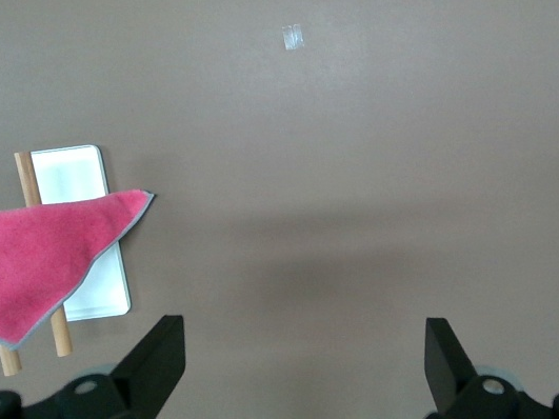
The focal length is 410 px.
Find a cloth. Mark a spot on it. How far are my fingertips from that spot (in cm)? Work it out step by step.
Where the fingertips would meet: pixel (307, 325), depth ≈ 16.4 cm
Cloth: pixel (47, 245), depth ≈ 45.2 cm
Forward = object depth − fingertip depth = 45.2 − 16.4 = 28.8 cm
Right of the fingertips ≈ -30.8 cm
Down from the fingertips ≈ 2.2 cm
Total distance = √(forward² + right² + down²) = √(28.8² + (-30.8)² + 2.2²) = 42.2 cm
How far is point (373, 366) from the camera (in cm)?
59.5
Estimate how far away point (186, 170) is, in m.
0.552
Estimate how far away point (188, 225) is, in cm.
56.3
